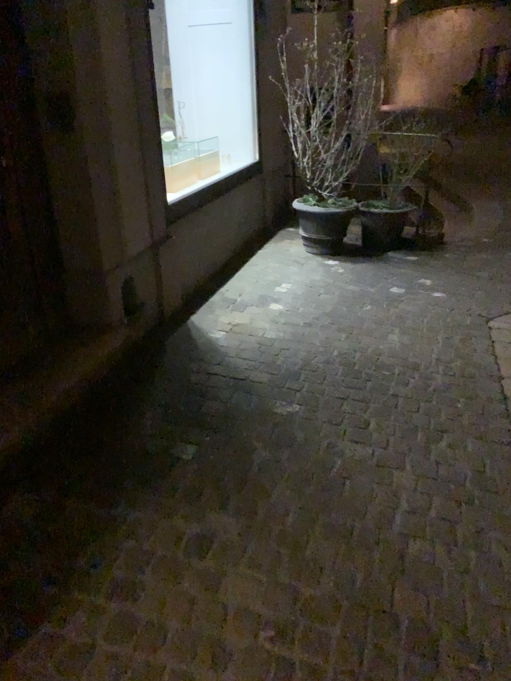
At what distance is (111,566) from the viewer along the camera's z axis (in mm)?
1681

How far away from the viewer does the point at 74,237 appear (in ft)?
8.93

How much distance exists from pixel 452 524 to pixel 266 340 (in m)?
1.54

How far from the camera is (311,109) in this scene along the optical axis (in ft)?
14.9

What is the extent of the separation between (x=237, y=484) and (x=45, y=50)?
1.97m

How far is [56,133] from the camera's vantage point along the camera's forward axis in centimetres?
255

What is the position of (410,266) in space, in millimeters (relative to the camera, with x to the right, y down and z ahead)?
(1280, -552, 4629)

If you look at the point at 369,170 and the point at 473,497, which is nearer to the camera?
the point at 473,497

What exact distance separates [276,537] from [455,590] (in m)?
0.55

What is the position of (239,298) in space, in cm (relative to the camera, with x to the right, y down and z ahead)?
(-10, -24, 380)

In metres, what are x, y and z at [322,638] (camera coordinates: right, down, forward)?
(0.18, 0.80, 1.48)

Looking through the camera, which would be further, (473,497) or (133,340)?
(133,340)

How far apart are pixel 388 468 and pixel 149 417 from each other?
3.33 ft

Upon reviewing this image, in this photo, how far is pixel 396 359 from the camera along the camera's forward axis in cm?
300

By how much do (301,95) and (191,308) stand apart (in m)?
2.11

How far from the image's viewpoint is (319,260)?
4730mm

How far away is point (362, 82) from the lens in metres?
4.18

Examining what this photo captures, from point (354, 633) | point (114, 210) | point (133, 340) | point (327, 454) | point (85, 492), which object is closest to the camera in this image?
point (354, 633)

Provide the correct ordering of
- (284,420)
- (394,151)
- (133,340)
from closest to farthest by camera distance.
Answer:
(284,420) < (133,340) < (394,151)

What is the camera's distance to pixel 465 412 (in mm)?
2531

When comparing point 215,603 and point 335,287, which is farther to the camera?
point 335,287

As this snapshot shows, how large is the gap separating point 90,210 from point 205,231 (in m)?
1.43

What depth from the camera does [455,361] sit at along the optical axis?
2994 millimetres
